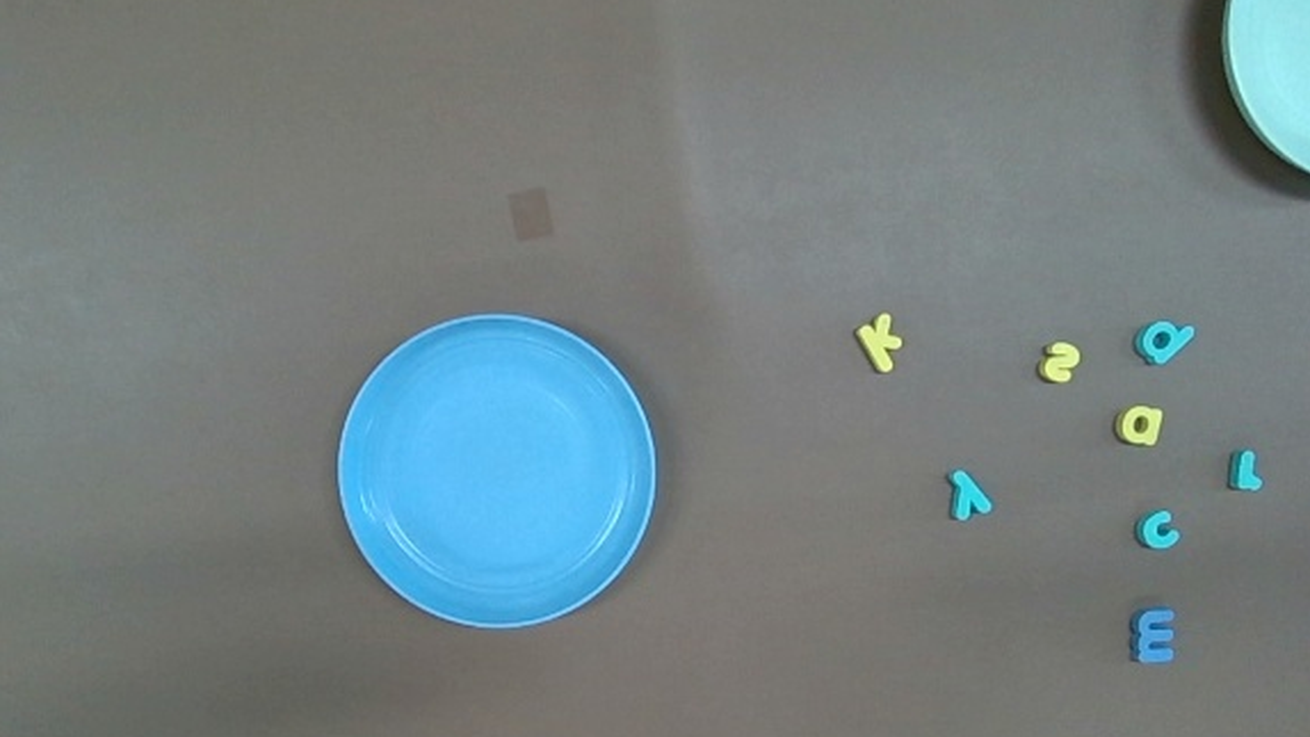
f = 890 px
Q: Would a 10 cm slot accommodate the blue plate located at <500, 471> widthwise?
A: no
